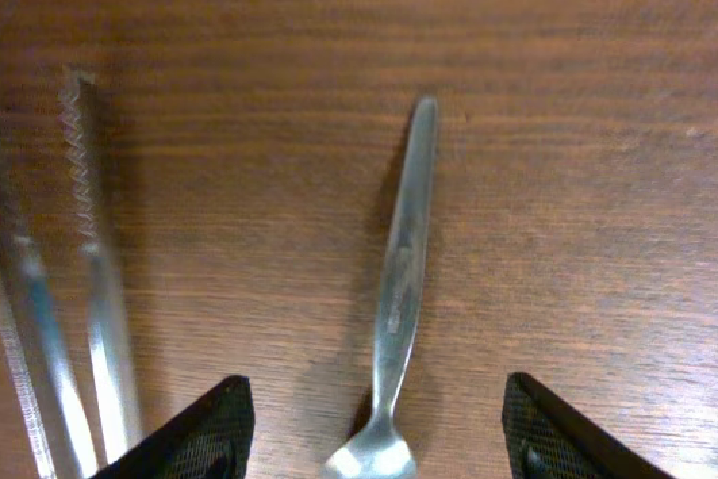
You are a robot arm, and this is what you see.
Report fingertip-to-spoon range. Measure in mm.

55 millimetres from the fingertips.

